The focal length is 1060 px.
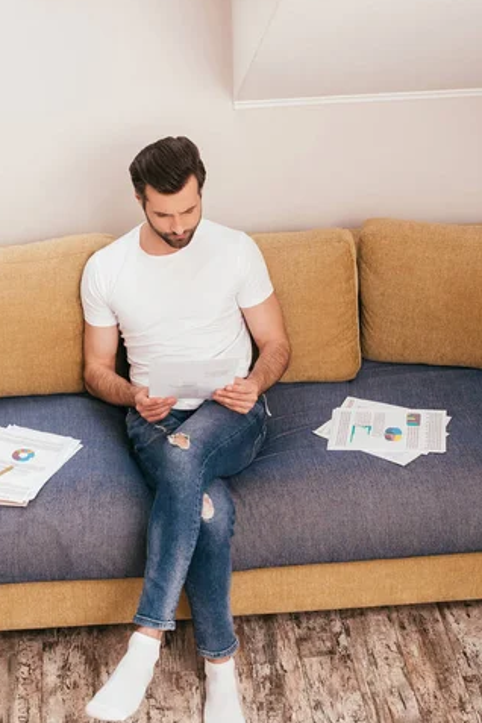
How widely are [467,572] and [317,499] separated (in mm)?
438

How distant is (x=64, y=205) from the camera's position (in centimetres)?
325

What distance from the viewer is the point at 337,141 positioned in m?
3.28

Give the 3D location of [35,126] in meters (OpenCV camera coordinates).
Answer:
(-0.62, -0.70, 3.15)

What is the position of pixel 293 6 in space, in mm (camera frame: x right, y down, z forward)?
(114, -774, 2306)

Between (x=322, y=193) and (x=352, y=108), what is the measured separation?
0.28 metres

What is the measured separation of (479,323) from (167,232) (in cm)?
98

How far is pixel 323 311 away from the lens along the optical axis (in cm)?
299

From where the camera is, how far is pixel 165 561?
2.32 m

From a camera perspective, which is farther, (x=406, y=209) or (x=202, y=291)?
(x=406, y=209)

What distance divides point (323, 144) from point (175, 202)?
36.2 inches

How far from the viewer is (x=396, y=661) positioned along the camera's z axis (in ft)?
8.33

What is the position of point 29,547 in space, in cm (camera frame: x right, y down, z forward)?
(-49, 43, 242)

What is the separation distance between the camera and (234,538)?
8.08 ft

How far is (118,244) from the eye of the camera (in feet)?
9.07

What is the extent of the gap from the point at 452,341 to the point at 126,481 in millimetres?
1063

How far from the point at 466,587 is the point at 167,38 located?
1769 millimetres

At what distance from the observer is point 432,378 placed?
301cm

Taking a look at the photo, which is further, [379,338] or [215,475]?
[379,338]

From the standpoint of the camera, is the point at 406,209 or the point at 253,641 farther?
the point at 406,209

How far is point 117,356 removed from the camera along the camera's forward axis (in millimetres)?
2967
